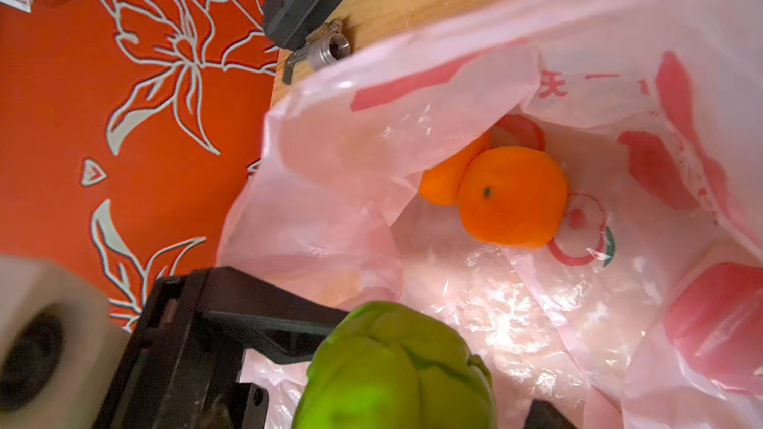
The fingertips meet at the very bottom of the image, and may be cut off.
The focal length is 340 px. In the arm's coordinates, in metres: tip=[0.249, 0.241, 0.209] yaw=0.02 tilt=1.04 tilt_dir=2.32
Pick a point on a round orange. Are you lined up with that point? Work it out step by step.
Round orange: at (513, 196)
Where the gripper would land if lowered vertically: (612, 364)
Offset right in the image ≈ -0.030 m
Offset up in the image ≈ 0.102 m
Image right, in the arm's axes = (cos(yaw), sin(yaw)) = (cos(0.02), sin(0.02)) = (1.000, 0.020)
Image up, in the arm's axes = (-sin(yaw), cos(yaw)) = (-0.020, 1.000)
Move = offset right × image right + offset up × image up = -0.030 × (1.000, 0.020) + 0.102 × (-0.020, 1.000) = (-0.032, 0.101) m
Goal = tip + move = (0.249, 0.241) + (-0.032, 0.101) = (0.217, 0.342) m
Length of the move = √((-0.032)² + 0.101²) = 0.106 m
Lined up (within 0.02 m)? 0.106 ≥ 0.02, so no
